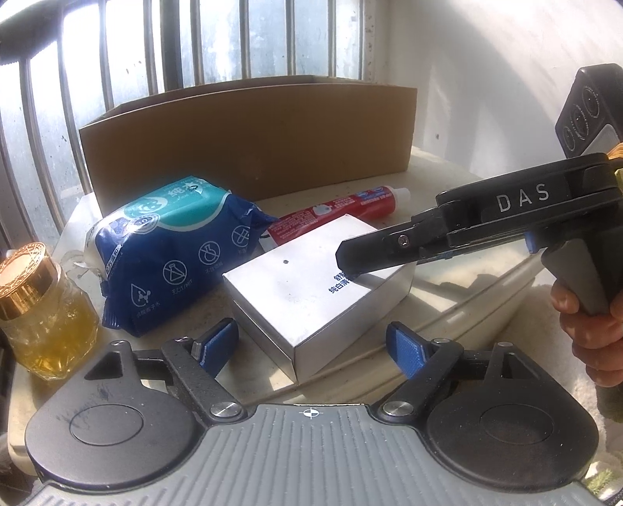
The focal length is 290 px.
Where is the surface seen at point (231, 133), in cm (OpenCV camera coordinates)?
(-7.3, -11.9, 24.2)

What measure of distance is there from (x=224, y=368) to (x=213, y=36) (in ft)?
2.556

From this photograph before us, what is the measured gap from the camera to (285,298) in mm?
136

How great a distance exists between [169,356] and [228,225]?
108mm

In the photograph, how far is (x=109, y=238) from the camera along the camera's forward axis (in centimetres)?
14.5

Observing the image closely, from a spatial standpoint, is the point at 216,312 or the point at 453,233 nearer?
the point at 453,233

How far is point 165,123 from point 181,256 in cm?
13.0

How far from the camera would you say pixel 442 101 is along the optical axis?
0.733m

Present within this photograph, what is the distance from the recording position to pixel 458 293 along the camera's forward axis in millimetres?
200

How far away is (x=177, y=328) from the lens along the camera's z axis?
168 mm

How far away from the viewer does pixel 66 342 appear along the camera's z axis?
12.7cm

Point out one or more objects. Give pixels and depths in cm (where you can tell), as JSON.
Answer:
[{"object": "open brown cardboard box", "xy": [249, 144], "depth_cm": 25.8}, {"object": "silver rectangular box", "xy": [304, 288], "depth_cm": 14.2}, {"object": "red toothpaste tube", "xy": [339, 210]}, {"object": "blue wipes pack", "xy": [168, 253], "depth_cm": 15.7}]

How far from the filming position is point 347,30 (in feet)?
2.389

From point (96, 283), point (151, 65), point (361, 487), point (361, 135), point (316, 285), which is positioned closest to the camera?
point (361, 487)

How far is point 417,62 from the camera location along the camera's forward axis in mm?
742

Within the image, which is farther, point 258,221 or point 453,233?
point 258,221

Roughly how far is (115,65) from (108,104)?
0.101 m

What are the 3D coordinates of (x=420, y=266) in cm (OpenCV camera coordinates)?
(8.4, 0.0, 22.4)
